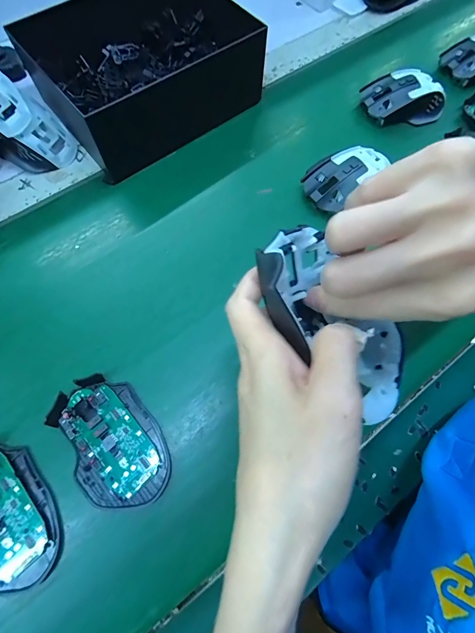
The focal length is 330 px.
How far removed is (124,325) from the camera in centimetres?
33.2

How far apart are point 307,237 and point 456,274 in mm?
87

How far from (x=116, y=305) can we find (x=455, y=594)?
0.330 metres

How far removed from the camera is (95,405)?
0.288 meters

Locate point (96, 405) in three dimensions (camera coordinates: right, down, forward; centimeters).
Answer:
(-12.3, 7.7, 28.8)

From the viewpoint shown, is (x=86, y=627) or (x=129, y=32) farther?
(x=129, y=32)

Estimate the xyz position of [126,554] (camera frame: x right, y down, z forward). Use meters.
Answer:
(-0.087, 0.185, 0.264)

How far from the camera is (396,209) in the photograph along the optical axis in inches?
4.92

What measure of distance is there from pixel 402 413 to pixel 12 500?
338 mm

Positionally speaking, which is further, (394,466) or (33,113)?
(33,113)

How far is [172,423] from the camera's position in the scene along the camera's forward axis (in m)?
0.294

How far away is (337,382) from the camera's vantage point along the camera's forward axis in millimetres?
135

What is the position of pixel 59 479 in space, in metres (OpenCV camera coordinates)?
(-0.148, 0.135, 0.277)

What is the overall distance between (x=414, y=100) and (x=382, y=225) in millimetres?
392

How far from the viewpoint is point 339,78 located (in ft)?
1.455

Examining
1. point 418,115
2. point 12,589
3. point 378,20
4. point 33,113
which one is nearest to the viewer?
point 12,589

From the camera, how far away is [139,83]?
0.415 m

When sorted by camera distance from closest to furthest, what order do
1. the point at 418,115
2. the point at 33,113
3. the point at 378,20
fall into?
the point at 33,113 → the point at 418,115 → the point at 378,20

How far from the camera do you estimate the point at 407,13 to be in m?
0.494

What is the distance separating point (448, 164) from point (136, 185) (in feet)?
1.123

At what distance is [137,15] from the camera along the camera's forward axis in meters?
0.412

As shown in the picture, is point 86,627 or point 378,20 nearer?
point 86,627

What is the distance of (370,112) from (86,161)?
0.360 meters
